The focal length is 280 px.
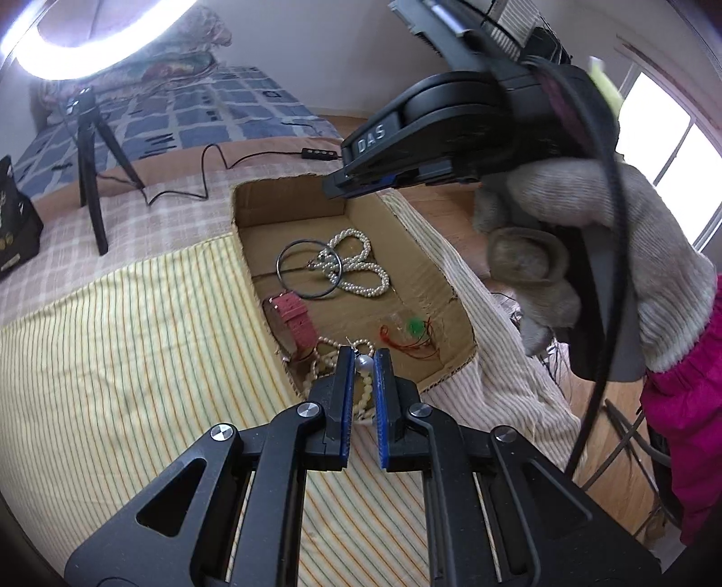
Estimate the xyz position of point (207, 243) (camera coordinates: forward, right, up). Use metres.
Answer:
(0.281, -0.176, 0.047)

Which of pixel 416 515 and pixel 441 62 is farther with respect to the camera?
pixel 441 62

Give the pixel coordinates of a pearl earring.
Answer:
[363, 362]

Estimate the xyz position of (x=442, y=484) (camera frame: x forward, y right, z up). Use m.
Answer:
(0.047, 0.017, -0.043)

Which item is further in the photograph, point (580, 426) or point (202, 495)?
point (580, 426)

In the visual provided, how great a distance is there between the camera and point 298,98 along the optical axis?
4.496ft

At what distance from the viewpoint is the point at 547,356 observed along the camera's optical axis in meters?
0.760

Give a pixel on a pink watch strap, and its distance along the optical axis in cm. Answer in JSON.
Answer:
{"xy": [293, 323], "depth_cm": 19.4}

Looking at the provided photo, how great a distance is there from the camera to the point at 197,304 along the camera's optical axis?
235mm

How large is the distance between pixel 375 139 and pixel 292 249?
220 millimetres

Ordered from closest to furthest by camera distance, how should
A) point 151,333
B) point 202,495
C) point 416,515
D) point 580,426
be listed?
point 202,495
point 416,515
point 151,333
point 580,426

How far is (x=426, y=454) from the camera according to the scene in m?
0.061

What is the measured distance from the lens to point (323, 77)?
132.7 centimetres

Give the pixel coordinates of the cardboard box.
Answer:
(246, 253)

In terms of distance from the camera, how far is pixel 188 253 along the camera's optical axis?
264 millimetres

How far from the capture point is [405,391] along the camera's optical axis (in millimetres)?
87

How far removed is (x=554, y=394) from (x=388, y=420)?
0.385 m

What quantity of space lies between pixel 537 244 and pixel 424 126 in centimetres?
6.3

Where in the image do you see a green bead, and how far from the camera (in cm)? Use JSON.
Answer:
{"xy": [413, 332], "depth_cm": 28.5}

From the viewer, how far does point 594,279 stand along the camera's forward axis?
0.272 ft

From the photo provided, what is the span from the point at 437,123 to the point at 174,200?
1.201ft
